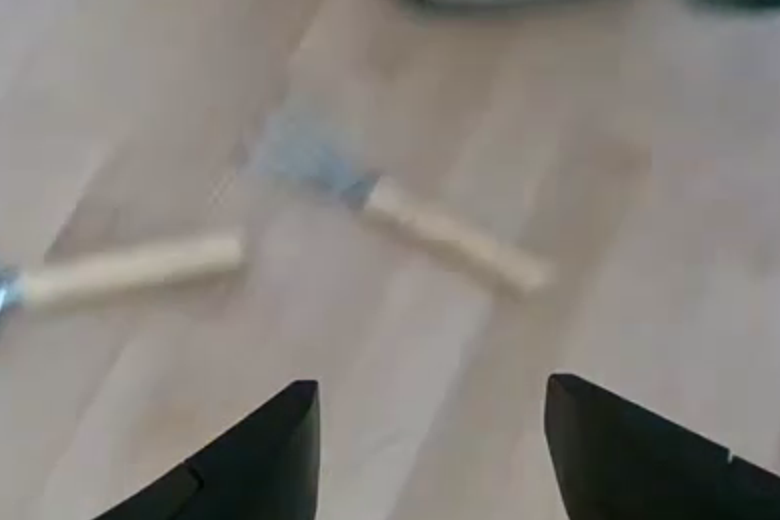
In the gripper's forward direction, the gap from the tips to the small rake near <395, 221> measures 20.6 cm.
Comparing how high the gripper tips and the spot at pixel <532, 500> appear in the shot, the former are higher.
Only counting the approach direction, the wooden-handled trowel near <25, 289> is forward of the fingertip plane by 15.5 cm.
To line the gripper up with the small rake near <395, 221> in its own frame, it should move 0.1 cm to the right and 2.1 cm down.
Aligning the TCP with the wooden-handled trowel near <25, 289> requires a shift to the left.
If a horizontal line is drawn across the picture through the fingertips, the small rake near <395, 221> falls above it.
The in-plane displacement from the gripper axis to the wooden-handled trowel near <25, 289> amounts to 15.4 cm to the left and 3.7 cm down.
